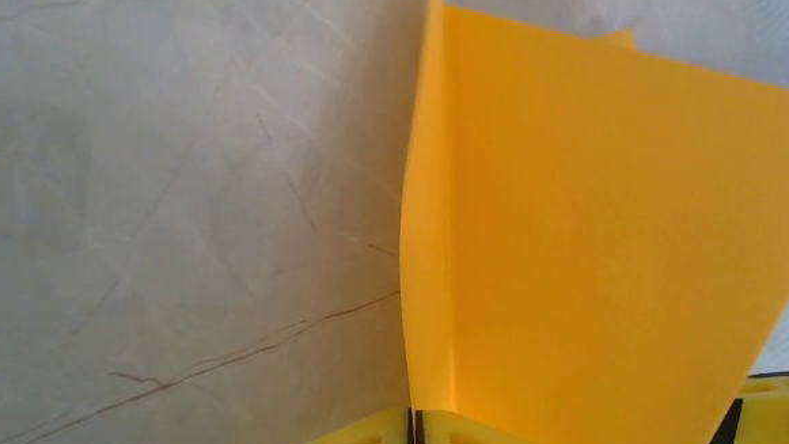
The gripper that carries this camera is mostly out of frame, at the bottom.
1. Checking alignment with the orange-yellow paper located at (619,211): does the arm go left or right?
right
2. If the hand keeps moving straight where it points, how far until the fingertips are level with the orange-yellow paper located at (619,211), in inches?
about 1.3 in
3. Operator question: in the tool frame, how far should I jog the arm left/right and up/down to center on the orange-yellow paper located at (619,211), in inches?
right by 1.7 in and up by 1.1 in
